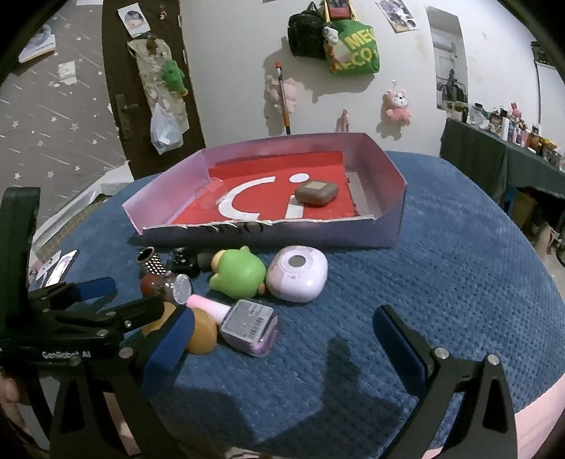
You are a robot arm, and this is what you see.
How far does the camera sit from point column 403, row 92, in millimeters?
980
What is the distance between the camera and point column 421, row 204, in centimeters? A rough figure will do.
25
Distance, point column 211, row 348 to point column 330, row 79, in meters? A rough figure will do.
1.51
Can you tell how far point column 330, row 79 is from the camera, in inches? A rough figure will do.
42
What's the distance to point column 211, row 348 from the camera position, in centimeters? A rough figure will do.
13
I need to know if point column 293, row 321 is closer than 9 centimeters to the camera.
no
